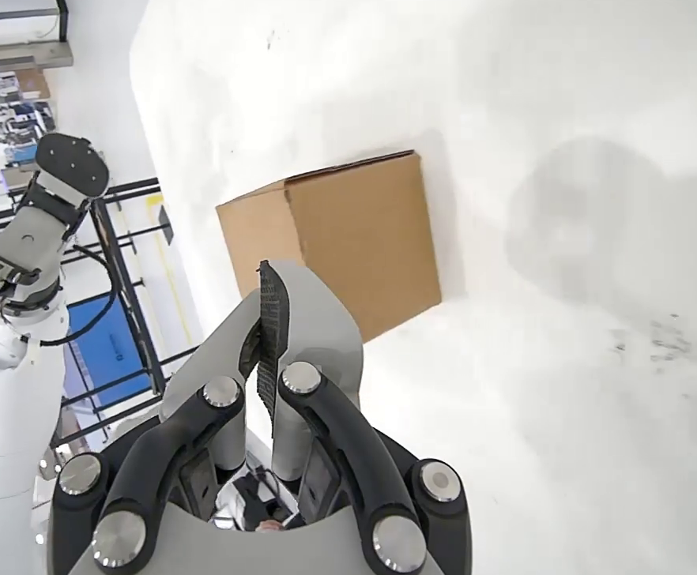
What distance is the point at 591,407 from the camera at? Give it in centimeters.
About 17.9 centimeters
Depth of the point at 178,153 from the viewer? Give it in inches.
About 17.8 inches
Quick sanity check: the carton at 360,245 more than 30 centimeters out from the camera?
No
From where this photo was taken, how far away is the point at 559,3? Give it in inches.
About 5.3 inches
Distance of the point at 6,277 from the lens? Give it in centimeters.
About 25.1 centimeters
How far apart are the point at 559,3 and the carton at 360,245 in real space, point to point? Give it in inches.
About 4.4 inches
